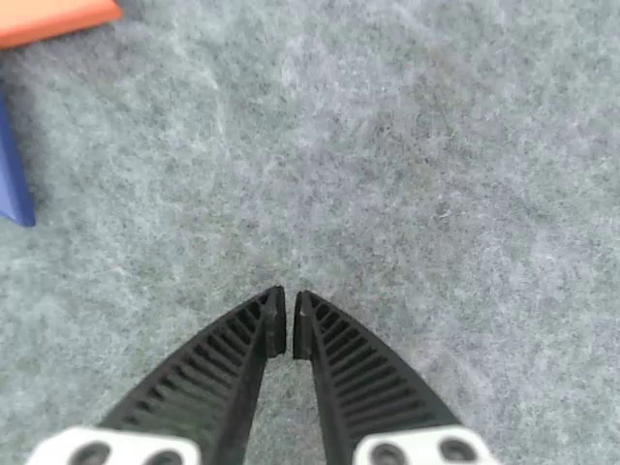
### Could you work out the distance between point (42,275) and point (573,49) in cm? Reply in plain English.
Just about 19.0 centimetres.

### If you measured from the camera, would point (42,275) or point (573,268) be closer? Reply in plain English.
Point (42,275) sits closer.

### Is the distance from the camera to point (573,49) smaller than the distance from the camera to point (72,328)? Return a boolean.
false

### Between point (72,328) and point (361,450), what's the distance in cm? Reply in plain English.
About 8.9 centimetres, straight-line.

### Depth check: is point (361,450) in front of point (120,90) from the camera's point of view? Return a boolean.
true

### How far is point (445,315) from me, looking through this camera in cm? Reply in plain English.
Depth: 14.5 centimetres.

### Please determine how far apart point (573,268) and point (120,90) are. Give it in cm. Reply in plain English.
Around 15.9 centimetres, point to point.

